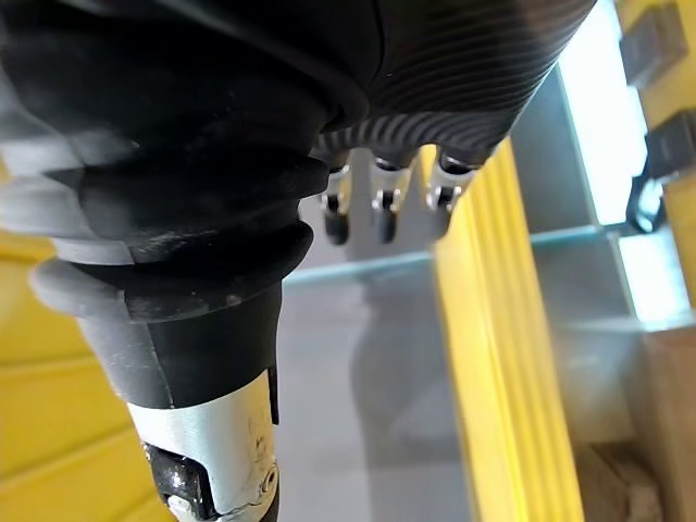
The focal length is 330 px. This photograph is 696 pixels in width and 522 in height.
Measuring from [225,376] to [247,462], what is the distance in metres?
0.026

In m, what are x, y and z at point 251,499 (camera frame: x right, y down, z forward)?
(-0.021, 0.052, 0.077)

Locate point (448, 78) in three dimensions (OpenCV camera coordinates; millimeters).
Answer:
(21, -38, 62)

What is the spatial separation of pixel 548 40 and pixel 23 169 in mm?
84

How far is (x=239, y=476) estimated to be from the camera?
0.073m

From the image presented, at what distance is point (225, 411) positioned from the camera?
6.5 centimetres

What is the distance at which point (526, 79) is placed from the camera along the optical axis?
2.56 inches

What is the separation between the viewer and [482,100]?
7.0cm

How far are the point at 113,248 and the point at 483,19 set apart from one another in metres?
0.067

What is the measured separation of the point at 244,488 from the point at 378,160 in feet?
0.385

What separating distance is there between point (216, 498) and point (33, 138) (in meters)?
0.074

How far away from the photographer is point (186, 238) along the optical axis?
0.050 metres

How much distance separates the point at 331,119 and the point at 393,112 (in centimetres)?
1.9

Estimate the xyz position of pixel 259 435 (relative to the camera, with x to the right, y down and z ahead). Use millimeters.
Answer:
(-18, 36, 74)

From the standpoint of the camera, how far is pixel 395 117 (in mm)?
75

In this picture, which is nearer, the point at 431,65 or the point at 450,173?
the point at 431,65

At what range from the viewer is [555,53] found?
61mm

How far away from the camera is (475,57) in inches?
2.24

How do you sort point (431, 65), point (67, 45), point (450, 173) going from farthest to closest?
1. point (450, 173)
2. point (431, 65)
3. point (67, 45)

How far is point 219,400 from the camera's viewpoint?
0.207 feet

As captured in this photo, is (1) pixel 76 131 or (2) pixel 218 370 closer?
(1) pixel 76 131

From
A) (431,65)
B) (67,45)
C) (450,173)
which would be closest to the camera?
(67,45)

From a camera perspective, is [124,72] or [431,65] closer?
[124,72]
